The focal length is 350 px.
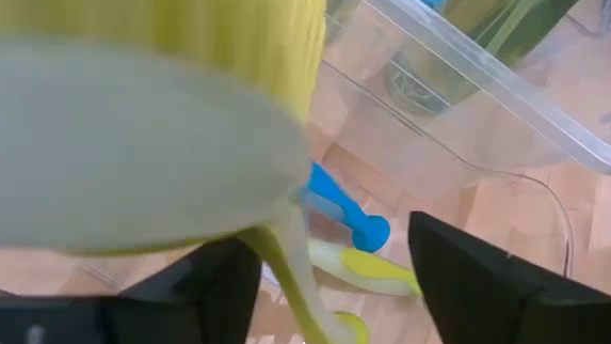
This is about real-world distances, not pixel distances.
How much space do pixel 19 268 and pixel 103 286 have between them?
0.045 m

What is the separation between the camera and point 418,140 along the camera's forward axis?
0.217 meters

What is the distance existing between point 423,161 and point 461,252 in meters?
0.170

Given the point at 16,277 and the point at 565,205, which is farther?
the point at 565,205

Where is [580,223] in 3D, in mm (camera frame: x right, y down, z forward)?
(286, 54, 353)

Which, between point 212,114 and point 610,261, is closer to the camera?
point 212,114

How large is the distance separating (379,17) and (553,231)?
1.027ft

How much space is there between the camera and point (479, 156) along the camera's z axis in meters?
0.196

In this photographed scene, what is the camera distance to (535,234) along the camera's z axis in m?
0.328

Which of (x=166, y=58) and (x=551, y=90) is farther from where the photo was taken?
(x=551, y=90)

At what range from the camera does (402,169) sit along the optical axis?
0.266 m

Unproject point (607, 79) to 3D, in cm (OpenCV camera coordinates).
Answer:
(18.0, -5.5, 20.2)

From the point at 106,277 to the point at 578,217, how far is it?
43.1 cm

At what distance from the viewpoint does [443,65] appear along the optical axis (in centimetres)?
15.1

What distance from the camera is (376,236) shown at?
23.9 cm

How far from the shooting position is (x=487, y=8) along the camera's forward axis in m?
0.242

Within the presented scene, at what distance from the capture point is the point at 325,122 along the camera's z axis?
271mm

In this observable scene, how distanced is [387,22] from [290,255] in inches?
4.37

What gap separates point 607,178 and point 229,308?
1.582 ft

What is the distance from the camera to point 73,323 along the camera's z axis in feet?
0.112

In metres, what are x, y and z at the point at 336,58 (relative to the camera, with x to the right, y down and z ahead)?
(0.017, -0.062, 0.189)

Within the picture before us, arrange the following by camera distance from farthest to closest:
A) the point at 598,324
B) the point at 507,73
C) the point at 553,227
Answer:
the point at 553,227
the point at 507,73
the point at 598,324

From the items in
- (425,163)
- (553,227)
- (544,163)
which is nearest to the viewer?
(544,163)
